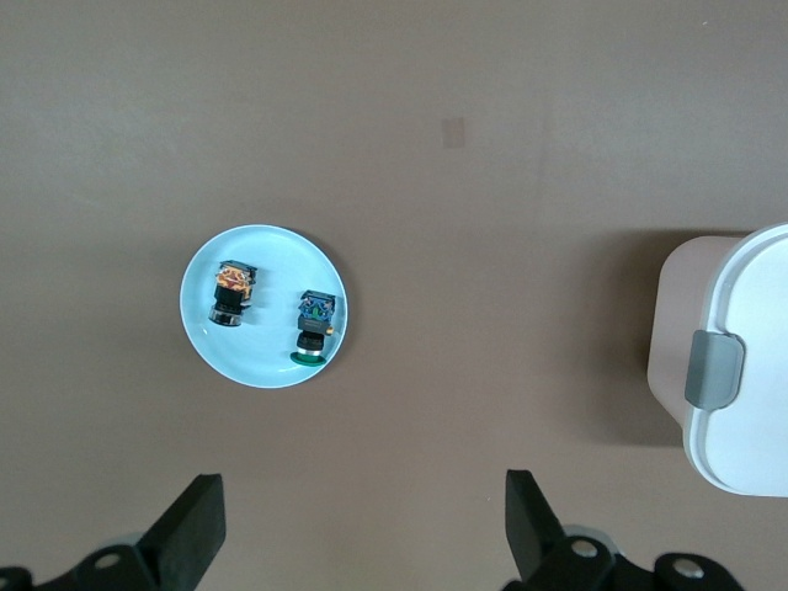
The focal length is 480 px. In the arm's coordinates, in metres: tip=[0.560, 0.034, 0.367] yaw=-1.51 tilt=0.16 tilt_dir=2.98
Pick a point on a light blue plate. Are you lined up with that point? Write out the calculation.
Light blue plate: at (250, 353)
Where the gripper would land: (400, 275)
Offset right in the image ≈ -0.175 m
Offset up in the image ≈ -0.089 m
Image right, in the arm's axes = (cos(yaw), sin(yaw)) = (cos(-1.51), sin(-1.51)) = (0.061, -0.998)
Image up, in the arm's axes = (-sin(yaw), cos(yaw)) = (0.998, 0.061)
Move = offset right × image right + offset up × image up = -0.175 × (0.061, -0.998) + (-0.089) × (0.998, 0.061) = (-0.099, 0.169) m
Target = tip + move = (0.560, 0.034) + (-0.099, 0.169) = (0.461, 0.203) m
Distance to move = √((-0.099)² + 0.169²) = 0.196 m
Lined up (within 0.02 m)? 0.196 ≥ 0.02, so no
